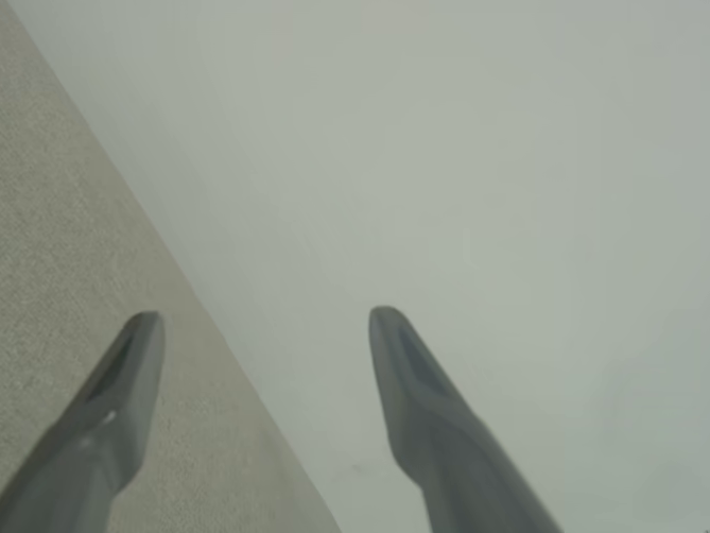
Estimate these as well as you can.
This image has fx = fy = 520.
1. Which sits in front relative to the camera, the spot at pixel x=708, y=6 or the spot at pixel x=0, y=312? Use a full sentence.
Comparing the spot at pixel x=708, y=6 and the spot at pixel x=0, y=312, the smaller distance from the camera belongs to the spot at pixel x=0, y=312.
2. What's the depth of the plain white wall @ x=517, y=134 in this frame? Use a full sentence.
The distance between the lens and the plain white wall @ x=517, y=134 is 25.9 inches.
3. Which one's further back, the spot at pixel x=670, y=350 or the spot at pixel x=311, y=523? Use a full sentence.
Given the spot at pixel x=670, y=350 and the spot at pixel x=311, y=523, the farther one from the lens is the spot at pixel x=670, y=350.
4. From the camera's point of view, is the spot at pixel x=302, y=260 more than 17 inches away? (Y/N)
Y.
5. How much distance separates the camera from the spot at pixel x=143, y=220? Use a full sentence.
In this image, the depth of the spot at pixel x=143, y=220 is roughly 16.7 inches.
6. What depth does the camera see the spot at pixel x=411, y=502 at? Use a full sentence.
The camera's distance to the spot at pixel x=411, y=502 comes out to 40.2 inches.
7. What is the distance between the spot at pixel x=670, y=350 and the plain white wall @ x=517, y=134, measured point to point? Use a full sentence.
The distance of the spot at pixel x=670, y=350 from the plain white wall @ x=517, y=134 is about 19.5 inches.
